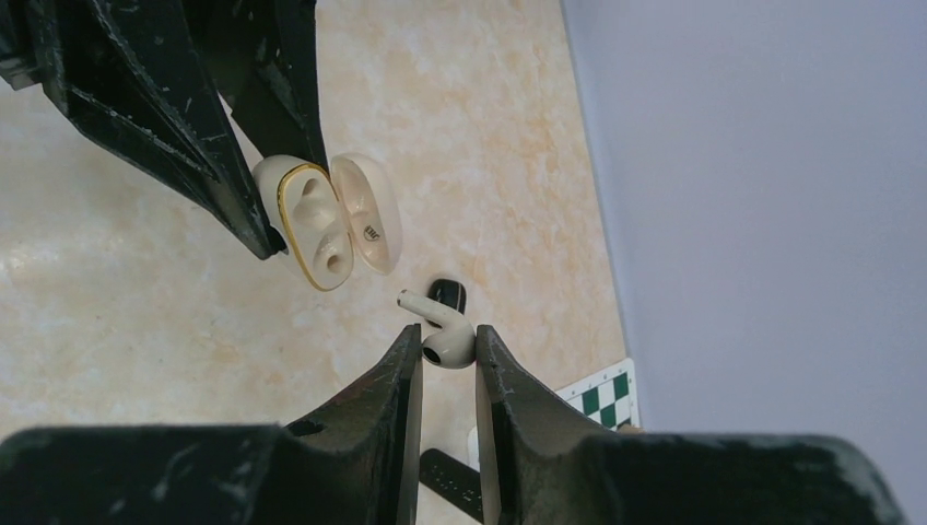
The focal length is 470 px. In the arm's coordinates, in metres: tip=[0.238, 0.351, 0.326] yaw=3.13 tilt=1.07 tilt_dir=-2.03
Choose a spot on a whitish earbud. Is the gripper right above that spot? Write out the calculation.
Whitish earbud: pixel (448, 350)
Going straight down, the gripper lands at: (451, 331)
Error right in the image ≈ -0.006 m
Error up in the image ≈ -0.004 m
Image right, in the arm's axes = (cos(yaw), sin(yaw)) = (cos(3.13), sin(3.13)) = (-1.000, 0.012)
Image up, in the arm's axes = (-sin(yaw), cos(yaw)) = (-0.012, -1.000)
Move = error right × image right + error up × image up = -0.006 × (-1.000, 0.012) + (-0.004) × (-0.012, -1.000) = (0.006, 0.004) m
New position = tip + move = (0.238, 0.351) + (0.006, 0.004) = (0.244, 0.355) m
Distance to move = √(0.006² + 0.004²) = 0.007 m
Lined up (within 0.02 m)? 0.007 < 0.02, so yes
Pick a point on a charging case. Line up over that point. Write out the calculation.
Charging case: pixel (332, 212)
Going straight down, the gripper lands at: (451, 331)
Error right in the image ≈ -0.018 m
Error up in the image ≈ 0.042 m
Image right, in the arm's axes = (cos(yaw), sin(yaw)) = (cos(3.13), sin(3.13)) = (-1.000, 0.012)
Image up, in the arm's axes = (-sin(yaw), cos(yaw)) = (-0.012, -1.000)
Move = error right × image right + error up × image up = -0.018 × (-1.000, 0.012) + 0.042 × (-0.012, -1.000) = (0.017, -0.042) m
New position = tip + move = (0.238, 0.351) + (0.017, -0.042) = (0.255, 0.309) m
Distance to move = √(0.017² + (-0.042)²) = 0.045 m
Lined up before moving (within 0.02 m)? 0.045 ≥ 0.02, so no
